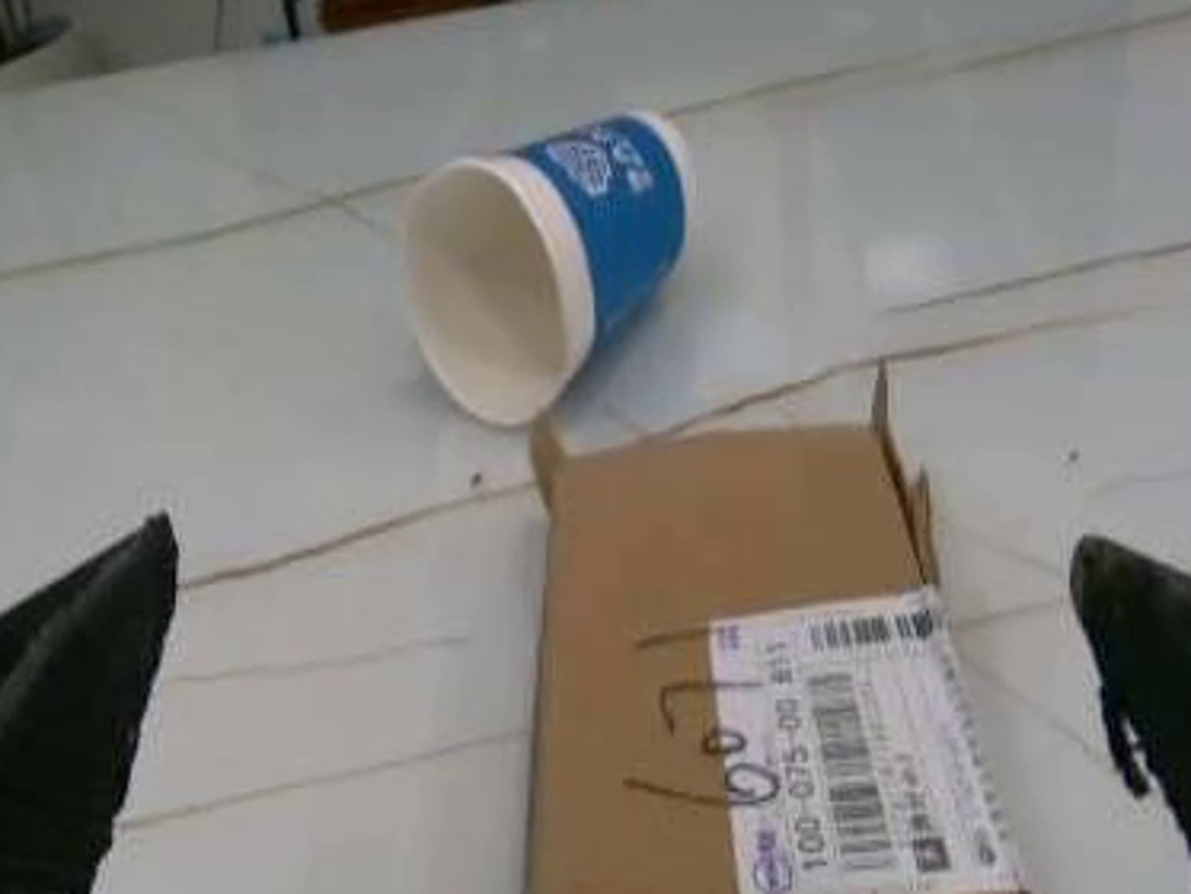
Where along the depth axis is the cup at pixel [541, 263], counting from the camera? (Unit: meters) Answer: 0.399 meters
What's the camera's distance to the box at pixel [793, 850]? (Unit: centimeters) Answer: 21.3 centimeters
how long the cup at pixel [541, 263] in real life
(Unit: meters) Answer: 0.118 meters
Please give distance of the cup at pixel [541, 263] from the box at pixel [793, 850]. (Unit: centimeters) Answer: 23.0 centimeters
